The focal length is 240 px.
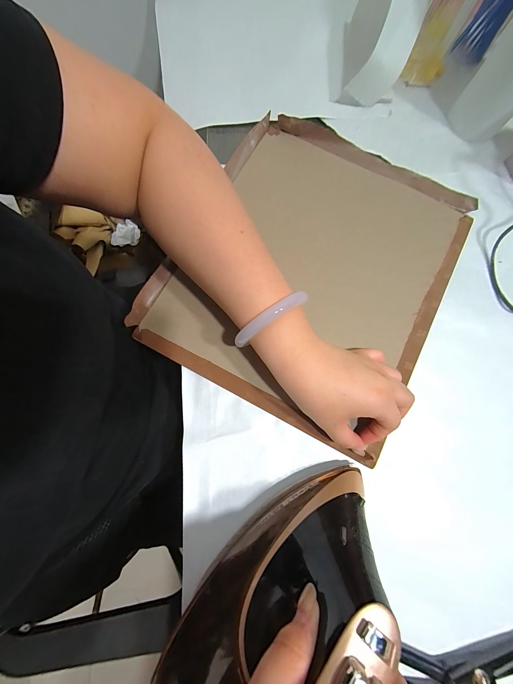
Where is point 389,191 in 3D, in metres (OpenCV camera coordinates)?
(0.182, -0.206, 0.327)

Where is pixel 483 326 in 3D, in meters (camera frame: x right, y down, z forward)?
(0.284, -0.020, 0.299)

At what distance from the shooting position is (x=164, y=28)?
0.474 m

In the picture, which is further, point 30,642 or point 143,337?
point 30,642

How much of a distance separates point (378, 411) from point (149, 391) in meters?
0.266

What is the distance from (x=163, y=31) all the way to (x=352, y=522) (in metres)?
0.864

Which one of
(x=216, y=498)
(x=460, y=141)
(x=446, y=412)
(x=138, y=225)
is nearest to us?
(x=216, y=498)

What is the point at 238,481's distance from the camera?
258mm

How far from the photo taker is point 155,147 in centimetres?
19.6

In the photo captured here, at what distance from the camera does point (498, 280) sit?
1.041 ft

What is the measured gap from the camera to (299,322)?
0.215m

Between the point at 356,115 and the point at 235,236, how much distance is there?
0.345m

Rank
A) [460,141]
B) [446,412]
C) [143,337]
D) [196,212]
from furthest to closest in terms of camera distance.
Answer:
[460,141] → [446,412] → [143,337] → [196,212]

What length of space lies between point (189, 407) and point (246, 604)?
169mm

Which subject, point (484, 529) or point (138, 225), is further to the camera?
point (138, 225)

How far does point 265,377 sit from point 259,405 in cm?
3.2

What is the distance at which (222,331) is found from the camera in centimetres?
28.8

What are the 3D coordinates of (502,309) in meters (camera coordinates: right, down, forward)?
(0.316, -0.042, 0.306)

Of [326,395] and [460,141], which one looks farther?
[460,141]

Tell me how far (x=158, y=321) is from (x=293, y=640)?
280 mm

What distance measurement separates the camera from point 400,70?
326mm

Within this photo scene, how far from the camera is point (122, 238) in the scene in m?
0.667

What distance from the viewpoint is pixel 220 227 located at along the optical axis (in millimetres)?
204
